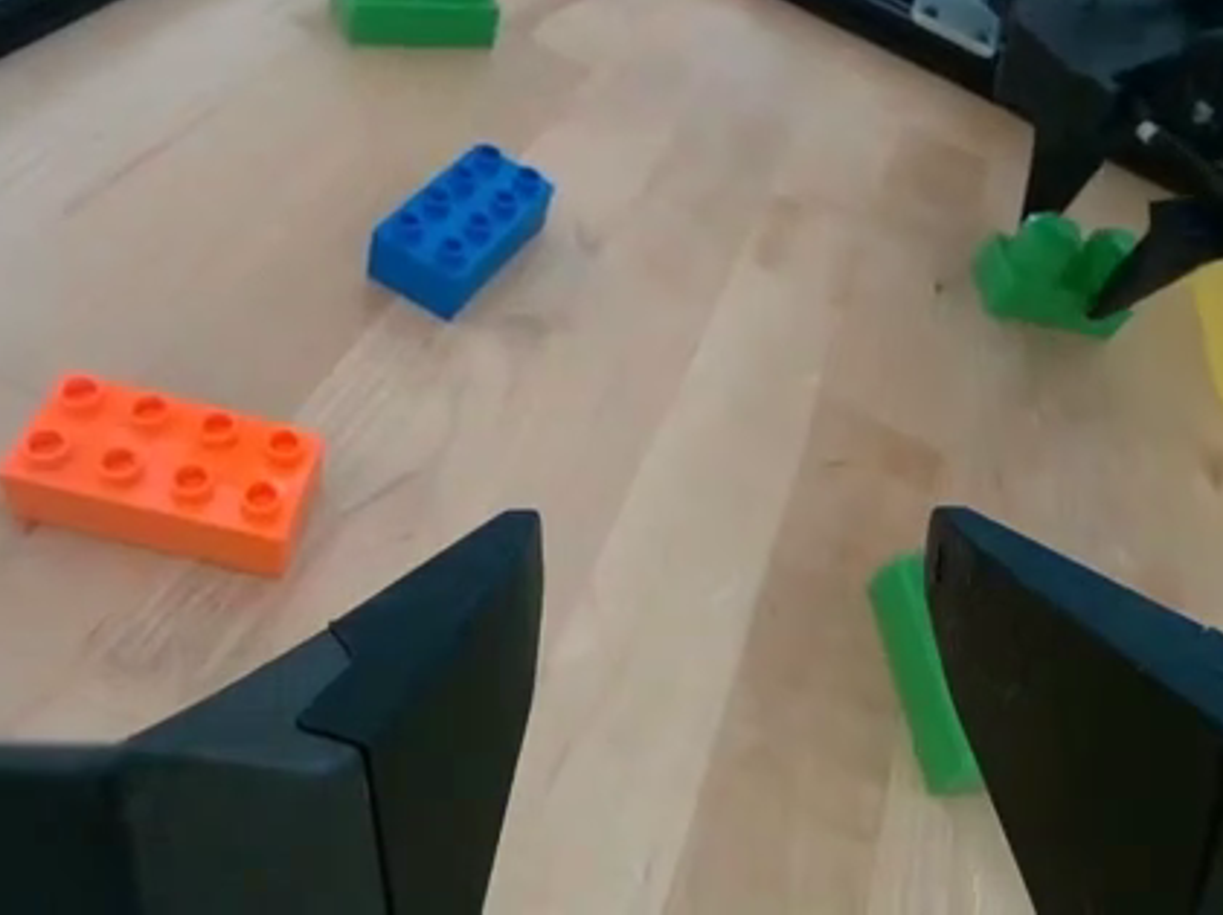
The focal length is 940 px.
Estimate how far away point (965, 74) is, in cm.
51.5
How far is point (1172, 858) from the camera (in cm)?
6.4
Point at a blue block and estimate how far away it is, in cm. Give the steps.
Location: (443, 245)
Opposite edges: (423, 193), (499, 269)
Size in the image = √((499 - 423)² + (269 - 193)²) = 107 px
True size ≈ 3.3 cm
Distance = focal length × true size / size in the image = 940 × 3.3 / 107 = 29.0 cm
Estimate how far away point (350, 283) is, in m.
0.297
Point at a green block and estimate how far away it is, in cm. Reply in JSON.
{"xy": [402, 1], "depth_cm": 37.4}
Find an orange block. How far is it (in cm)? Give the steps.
Location: (152, 469)
Opposite edges: (18, 439), (307, 506)
Size in the image = √((307 - 18)² + (506 - 439)²) = 297 px
True size ≈ 6.4 cm
Distance = focal length × true size / size in the image = 940 × 6.4 / 297 = 20.3 cm
